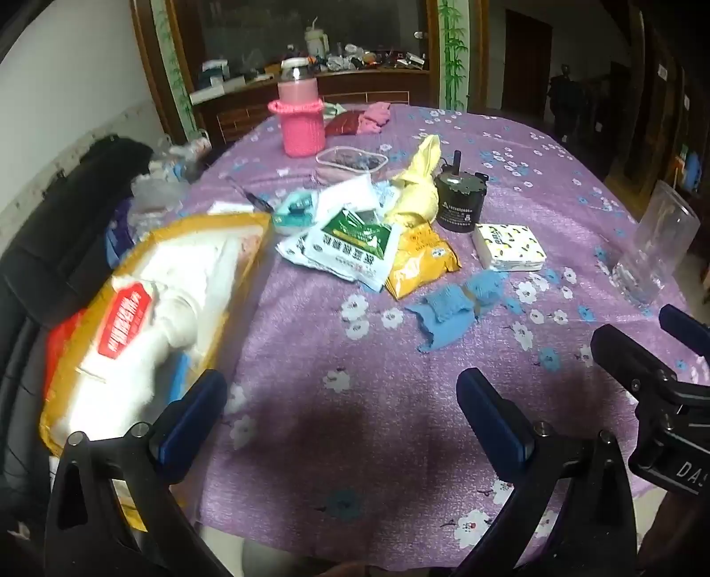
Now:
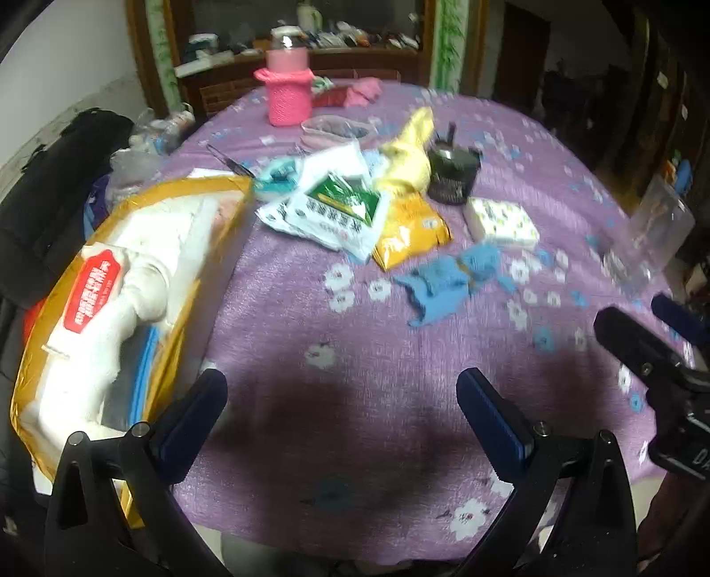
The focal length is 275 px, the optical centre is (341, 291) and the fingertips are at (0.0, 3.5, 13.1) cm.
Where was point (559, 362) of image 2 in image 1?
[565, 380]
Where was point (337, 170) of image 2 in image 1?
[351, 204]
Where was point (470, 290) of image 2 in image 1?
[476, 315]
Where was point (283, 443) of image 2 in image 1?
[302, 458]
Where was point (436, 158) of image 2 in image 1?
[444, 186]
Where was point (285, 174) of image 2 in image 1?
[302, 207]
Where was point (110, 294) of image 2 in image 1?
[141, 323]
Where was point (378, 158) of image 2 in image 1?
[389, 190]
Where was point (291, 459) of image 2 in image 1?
[308, 471]
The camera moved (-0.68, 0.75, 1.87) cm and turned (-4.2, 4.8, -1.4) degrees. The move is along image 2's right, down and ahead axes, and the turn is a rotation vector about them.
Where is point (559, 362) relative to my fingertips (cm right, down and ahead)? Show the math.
Match in image 1: (565, 380)
Lens distortion: too large to triangulate
Depth ≈ 16.5 cm
Right of the camera ≈ 17.7 cm
Down from the camera ≈ 5.8 cm
Offset = (right, down, depth) - fingertips = (17.7, 5.8, 16.5) - (0.0, 3.5, 13.1) = (17.7, 2.3, 3.4) cm
If I closed now, would that point be between the fingertips? no
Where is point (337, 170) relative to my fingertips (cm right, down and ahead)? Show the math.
Match in image 1: (351, 204)
Lens distortion: too large to triangulate
Depth ≈ 25.5 cm
Right of the camera ≈ -0.4 cm
Down from the camera ≈ -12.1 cm
Offset = (right, down, depth) - fingertips = (-0.4, -12.1, 25.5) - (0.0, 3.5, 13.1) = (-0.4, -15.6, 12.4) cm
If I closed now, would that point be between the fingertips? no
